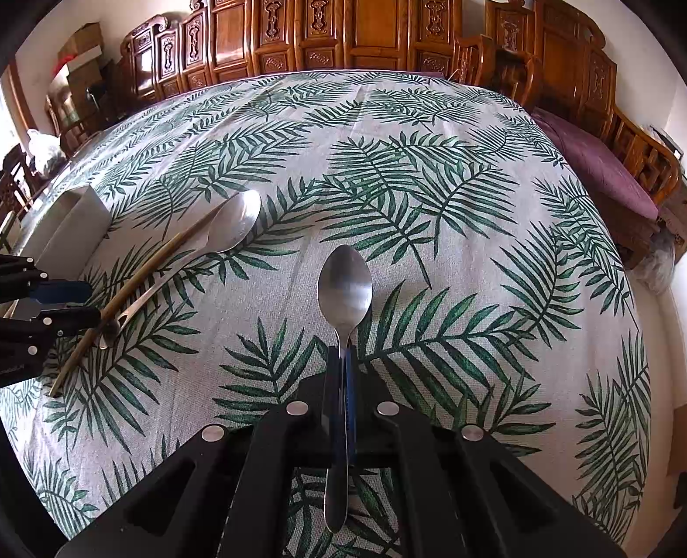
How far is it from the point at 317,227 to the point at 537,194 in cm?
21.4

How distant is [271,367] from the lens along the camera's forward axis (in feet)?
0.422

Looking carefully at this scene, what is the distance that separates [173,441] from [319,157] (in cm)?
24.9

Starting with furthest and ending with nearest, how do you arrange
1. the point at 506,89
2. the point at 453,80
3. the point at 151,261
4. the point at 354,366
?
the point at 453,80
the point at 506,89
the point at 151,261
the point at 354,366

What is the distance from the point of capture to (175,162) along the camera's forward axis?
26.5 centimetres

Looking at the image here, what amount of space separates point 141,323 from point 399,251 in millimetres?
180

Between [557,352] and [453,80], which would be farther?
[453,80]

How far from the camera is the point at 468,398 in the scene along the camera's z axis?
11.4cm

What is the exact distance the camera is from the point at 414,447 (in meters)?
0.060

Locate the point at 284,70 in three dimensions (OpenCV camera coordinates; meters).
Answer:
(-0.271, -0.976, 0.952)

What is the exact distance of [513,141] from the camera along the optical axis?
26.9 centimetres

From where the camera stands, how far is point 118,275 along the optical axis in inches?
6.68

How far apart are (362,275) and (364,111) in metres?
0.269

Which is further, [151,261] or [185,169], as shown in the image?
[185,169]

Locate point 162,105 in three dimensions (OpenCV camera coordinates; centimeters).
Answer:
(-51.6, -50.8, 51.9)

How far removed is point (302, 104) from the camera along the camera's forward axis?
13.01 inches

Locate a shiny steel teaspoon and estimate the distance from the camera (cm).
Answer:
(345,288), 14.1 cm

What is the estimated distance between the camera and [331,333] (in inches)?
5.43
